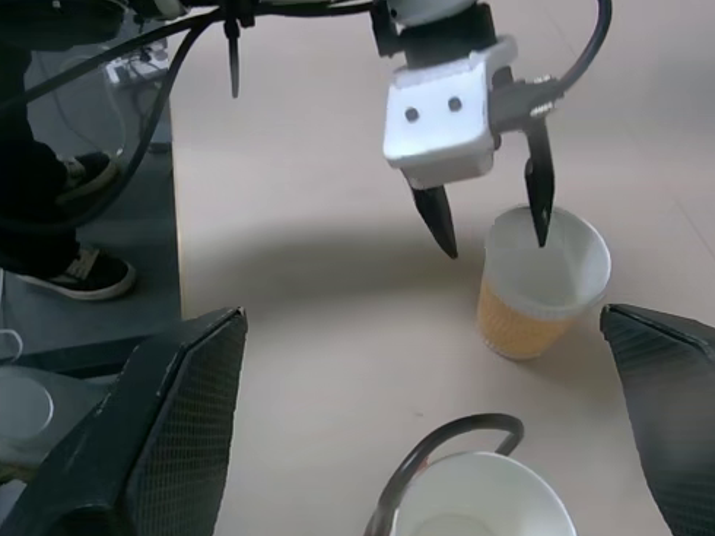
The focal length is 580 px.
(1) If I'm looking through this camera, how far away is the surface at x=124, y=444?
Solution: 6.2 cm
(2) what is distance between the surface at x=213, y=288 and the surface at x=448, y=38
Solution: 22.7 cm
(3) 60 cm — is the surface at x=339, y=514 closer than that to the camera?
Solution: yep
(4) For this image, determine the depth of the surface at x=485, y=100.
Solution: 23.1 cm
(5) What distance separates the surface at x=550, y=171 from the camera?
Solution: 30.9 cm
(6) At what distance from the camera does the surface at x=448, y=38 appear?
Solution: 26.1 cm
